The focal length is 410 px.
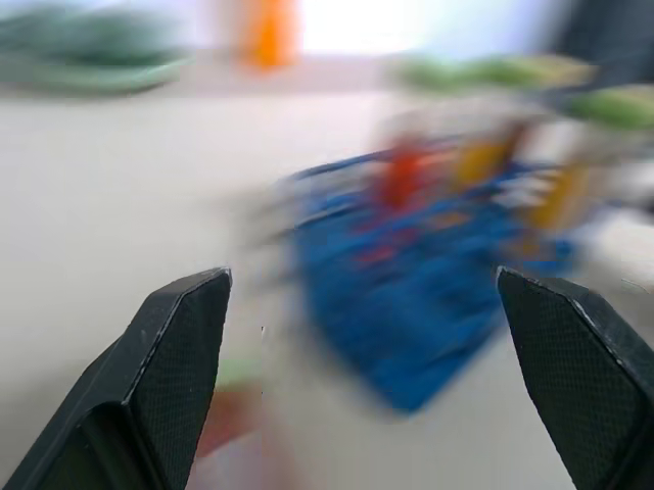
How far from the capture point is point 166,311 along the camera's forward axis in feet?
0.227

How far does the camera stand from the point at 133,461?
0.198ft

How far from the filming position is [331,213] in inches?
8.29

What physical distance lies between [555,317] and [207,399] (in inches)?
2.79

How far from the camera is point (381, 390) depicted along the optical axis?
0.576 ft

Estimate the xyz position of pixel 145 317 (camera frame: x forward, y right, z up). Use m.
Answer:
(0.068, -0.031, -0.012)

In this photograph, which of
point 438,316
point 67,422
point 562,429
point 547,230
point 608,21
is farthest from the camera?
point 608,21

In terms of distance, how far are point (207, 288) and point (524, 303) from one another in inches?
2.71

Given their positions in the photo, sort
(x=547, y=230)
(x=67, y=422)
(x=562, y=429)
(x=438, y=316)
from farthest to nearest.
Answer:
(x=547, y=230) → (x=438, y=316) → (x=562, y=429) → (x=67, y=422)

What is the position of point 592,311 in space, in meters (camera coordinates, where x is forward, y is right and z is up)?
(0.070, 0.046, -0.012)

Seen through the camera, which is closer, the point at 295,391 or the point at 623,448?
the point at 623,448

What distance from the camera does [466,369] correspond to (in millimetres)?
196

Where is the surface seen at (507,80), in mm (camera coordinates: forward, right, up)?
(215, 97, 89)

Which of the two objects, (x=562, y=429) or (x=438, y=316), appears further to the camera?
(x=438, y=316)

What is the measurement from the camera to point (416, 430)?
0.536 ft

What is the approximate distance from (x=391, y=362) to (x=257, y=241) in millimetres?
110

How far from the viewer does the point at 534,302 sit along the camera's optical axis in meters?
0.084

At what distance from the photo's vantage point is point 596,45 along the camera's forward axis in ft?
2.886

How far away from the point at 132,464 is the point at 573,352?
7.5cm

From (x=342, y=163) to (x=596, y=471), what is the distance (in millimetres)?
212

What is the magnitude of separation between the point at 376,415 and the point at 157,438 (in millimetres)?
121

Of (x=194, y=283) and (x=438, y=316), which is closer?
(x=194, y=283)

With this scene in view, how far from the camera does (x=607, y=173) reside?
19.9cm
